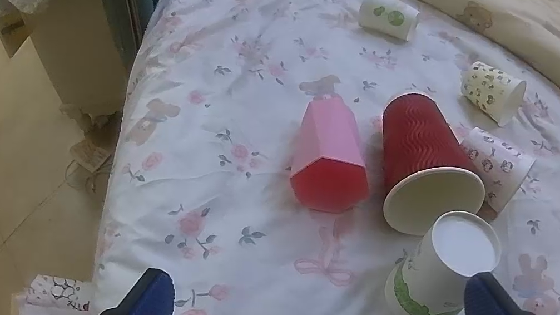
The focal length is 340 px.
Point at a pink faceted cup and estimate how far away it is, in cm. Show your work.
Pixel: (330, 155)
Opposite edges: (291, 160), (361, 150)
Size in the image = √((361 − 291)² + (160 − 150)²) = 71 px
True size ≈ 5.7 cm
Distance = focal length × true size / size in the image = 340 × 5.7 / 71 = 27.3 cm
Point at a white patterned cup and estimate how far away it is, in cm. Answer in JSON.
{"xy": [502, 166], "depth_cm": 28.2}
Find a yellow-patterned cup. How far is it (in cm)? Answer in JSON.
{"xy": [494, 91], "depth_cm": 37.4}
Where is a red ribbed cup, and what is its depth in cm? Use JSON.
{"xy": [425, 158], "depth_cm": 25.4}
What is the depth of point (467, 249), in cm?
20.3
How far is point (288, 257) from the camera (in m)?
0.27
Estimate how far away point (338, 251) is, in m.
0.28
